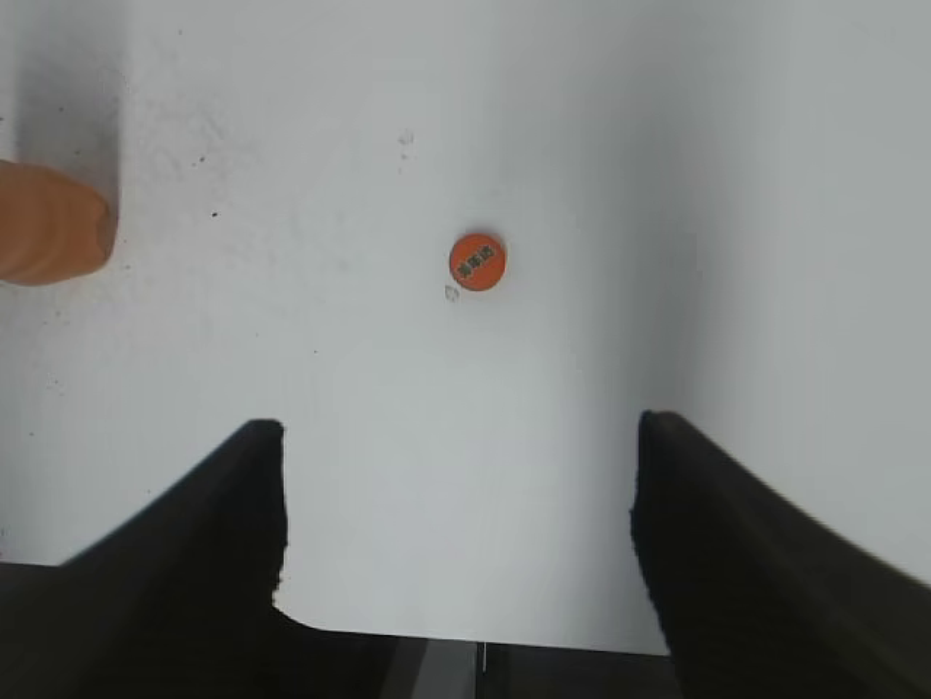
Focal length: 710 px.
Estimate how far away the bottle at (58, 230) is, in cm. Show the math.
Actual size ≈ 5.3 cm
Edge pixels: (58, 172), (58, 280)
Size in pixels = 280 - 172 = 108 px
Distance from the camera = focal length · actual size / size in pixels = 710 · 5.3 / 108 = 34.8 cm
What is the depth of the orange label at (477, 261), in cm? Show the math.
Actual size ≈ 2.9 cm
Edge pixels: (477, 233), (477, 290)
Size in pixels = 290 - 233 = 57 px
Distance from the camera = focal length · actual size / size in pixels = 710 · 2.9 / 57 = 36.1 cm
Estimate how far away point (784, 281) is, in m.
0.361
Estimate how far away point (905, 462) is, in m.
0.360
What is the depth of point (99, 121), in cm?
38.6
